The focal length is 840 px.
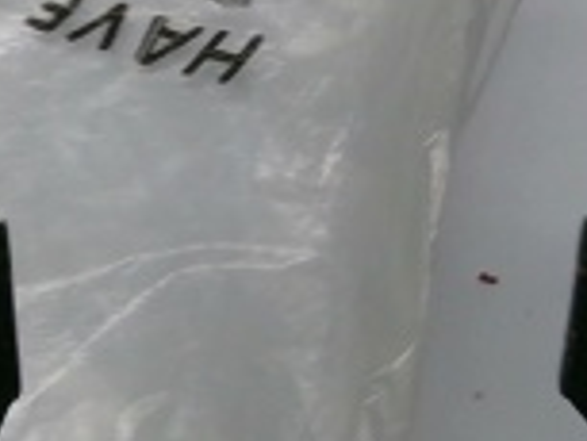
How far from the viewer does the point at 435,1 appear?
210mm

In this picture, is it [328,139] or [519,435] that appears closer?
[519,435]

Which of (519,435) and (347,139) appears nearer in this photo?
(519,435)

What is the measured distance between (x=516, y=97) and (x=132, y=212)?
0.092 m

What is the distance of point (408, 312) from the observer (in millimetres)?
169

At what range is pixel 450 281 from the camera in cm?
17.4

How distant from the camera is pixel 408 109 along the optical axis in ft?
0.635

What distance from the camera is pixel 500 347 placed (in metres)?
0.167

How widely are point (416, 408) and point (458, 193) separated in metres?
0.050

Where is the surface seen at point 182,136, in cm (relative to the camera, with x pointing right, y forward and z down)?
(-2.5, 18.7, -1.9)

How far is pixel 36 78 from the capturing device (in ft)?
0.630

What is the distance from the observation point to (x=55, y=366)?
161 mm

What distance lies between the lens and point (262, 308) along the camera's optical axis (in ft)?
0.556

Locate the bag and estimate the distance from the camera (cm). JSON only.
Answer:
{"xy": [209, 274], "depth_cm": 17.3}

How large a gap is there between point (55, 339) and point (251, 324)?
0.039m

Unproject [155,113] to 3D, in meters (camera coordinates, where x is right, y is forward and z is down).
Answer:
(-0.032, 0.189, -0.025)

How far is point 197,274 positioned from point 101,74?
5.5 centimetres
